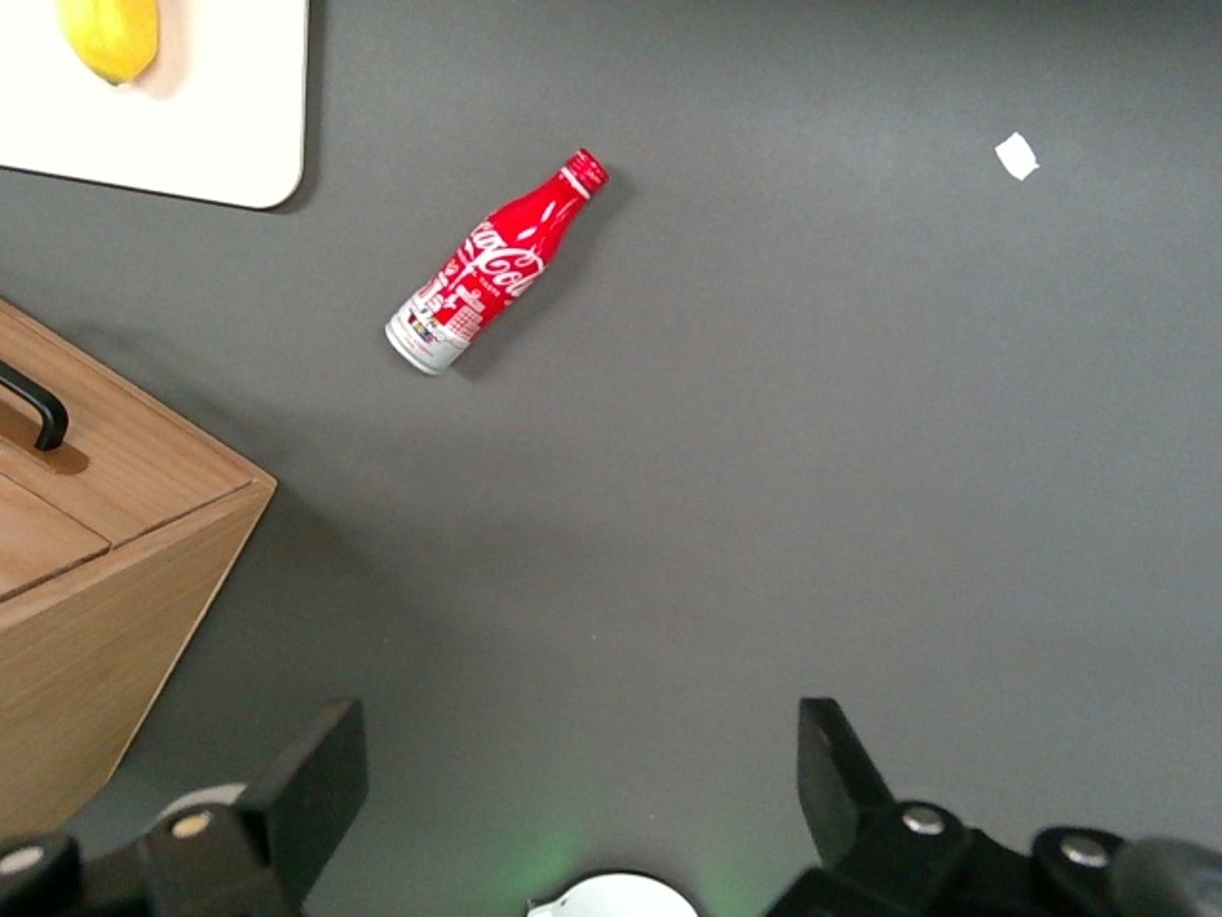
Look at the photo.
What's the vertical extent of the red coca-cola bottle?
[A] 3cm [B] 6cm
B

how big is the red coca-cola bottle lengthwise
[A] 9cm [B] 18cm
B

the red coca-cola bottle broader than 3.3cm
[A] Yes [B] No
A

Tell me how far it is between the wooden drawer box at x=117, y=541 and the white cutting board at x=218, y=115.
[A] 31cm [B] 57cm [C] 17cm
A

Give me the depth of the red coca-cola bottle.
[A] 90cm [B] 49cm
B

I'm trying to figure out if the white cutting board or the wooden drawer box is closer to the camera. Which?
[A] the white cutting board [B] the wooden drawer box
B

